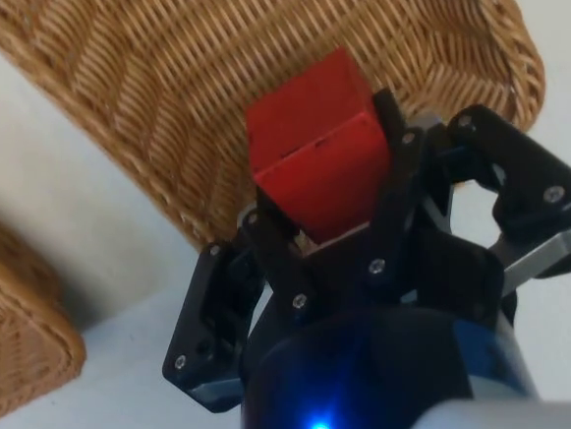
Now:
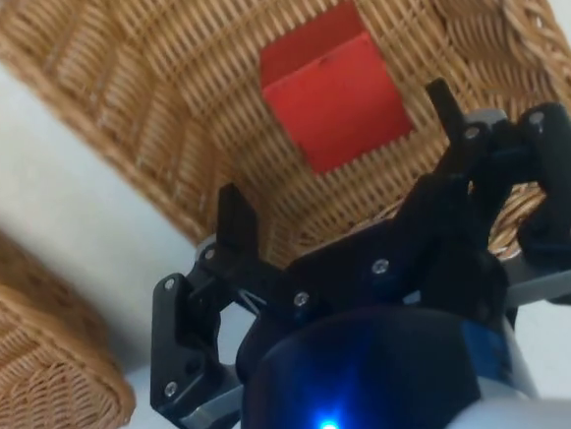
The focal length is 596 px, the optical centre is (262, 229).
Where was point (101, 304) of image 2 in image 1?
[55, 258]
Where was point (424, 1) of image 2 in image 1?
out of view
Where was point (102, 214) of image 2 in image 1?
[51, 161]
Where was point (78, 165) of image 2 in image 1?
[23, 108]
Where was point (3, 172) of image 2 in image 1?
out of view
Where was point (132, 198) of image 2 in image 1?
[81, 144]
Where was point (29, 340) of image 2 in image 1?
out of view
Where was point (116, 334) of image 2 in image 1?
[71, 289]
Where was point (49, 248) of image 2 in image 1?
out of view
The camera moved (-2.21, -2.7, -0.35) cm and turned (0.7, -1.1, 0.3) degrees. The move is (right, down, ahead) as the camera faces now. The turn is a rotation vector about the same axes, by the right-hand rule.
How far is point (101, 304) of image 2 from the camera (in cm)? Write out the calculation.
Match in image 1: (55, 258)
Lens distortion: small
Without the rotation = (55, 258) rotated by (-0.7, 1.1, -0.3) degrees = (68, 266)
Shift in y = 266 - 304 = -38 px
Pixels from centre = 266 - 229 = 37 px
Depth = (focal length * move down - pixels from centre * move ahead) / shift = (596 * (-2.7) - 37 * (-0.35)) / (-38) = (-1609.2 - (-12.95)) / (-38) = -1596.25 / (-38) = 42.0 cm
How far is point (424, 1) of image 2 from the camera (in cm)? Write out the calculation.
Match in image 1: out of view, so can't triangulate
Depth: about 28.3 cm
